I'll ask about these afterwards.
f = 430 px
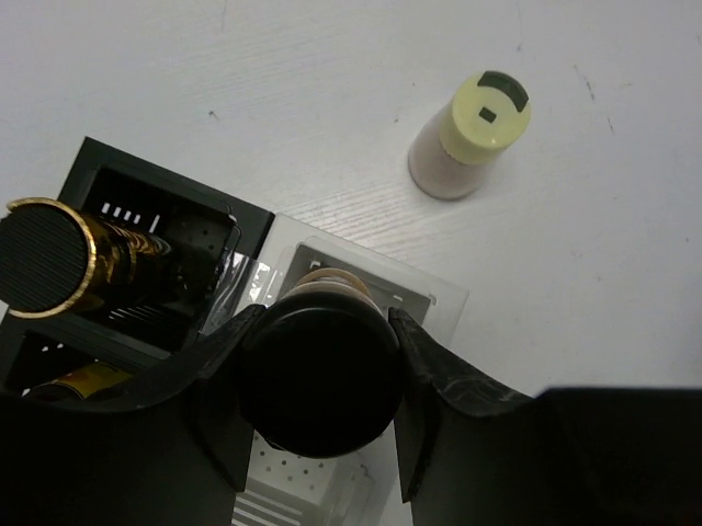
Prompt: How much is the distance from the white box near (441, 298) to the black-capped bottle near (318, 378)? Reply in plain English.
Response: My estimate is 128 mm.

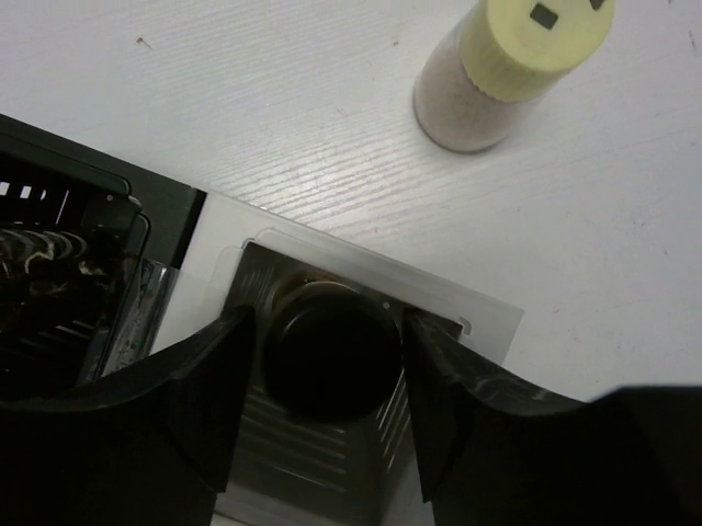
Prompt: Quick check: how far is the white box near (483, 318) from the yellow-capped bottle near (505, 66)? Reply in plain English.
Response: That's roughly 97 mm.

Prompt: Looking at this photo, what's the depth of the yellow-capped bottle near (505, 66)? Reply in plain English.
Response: Approximately 161 mm.

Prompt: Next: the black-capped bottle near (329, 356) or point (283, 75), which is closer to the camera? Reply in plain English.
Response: The black-capped bottle near (329, 356) sits closer.

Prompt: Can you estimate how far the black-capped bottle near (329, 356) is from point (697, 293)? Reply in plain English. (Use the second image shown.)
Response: About 270 mm.

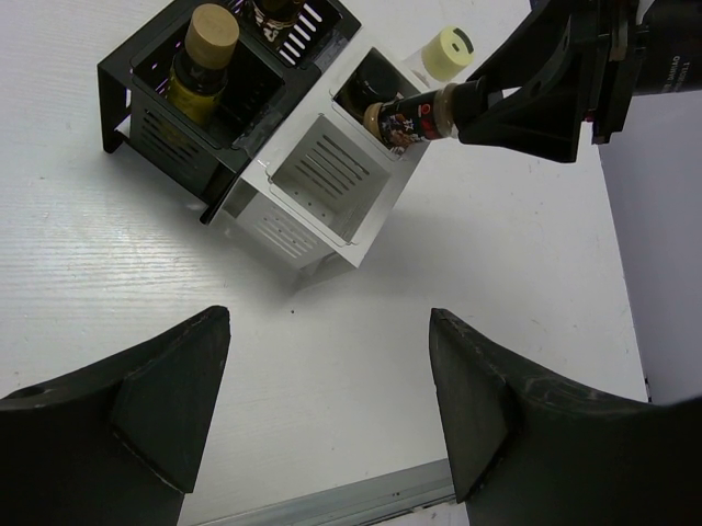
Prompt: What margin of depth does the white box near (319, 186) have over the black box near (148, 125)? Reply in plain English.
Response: Roughly 99 mm.

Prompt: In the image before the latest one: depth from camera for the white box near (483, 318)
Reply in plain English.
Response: Roughly 135 mm.

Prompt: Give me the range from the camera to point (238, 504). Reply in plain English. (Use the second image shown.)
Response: That's 138 mm.

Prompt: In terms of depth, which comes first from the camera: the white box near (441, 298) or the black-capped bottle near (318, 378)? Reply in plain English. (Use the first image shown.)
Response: Should be the black-capped bottle.

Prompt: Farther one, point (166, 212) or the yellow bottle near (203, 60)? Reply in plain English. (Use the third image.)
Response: I'd go with point (166, 212).

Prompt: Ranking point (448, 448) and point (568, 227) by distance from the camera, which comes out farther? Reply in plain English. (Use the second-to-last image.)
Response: Point (568, 227) is deeper.

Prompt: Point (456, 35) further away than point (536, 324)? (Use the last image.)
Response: no

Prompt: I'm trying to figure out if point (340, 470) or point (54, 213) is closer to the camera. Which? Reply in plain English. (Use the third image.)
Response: It looks like point (54, 213) is nearer.

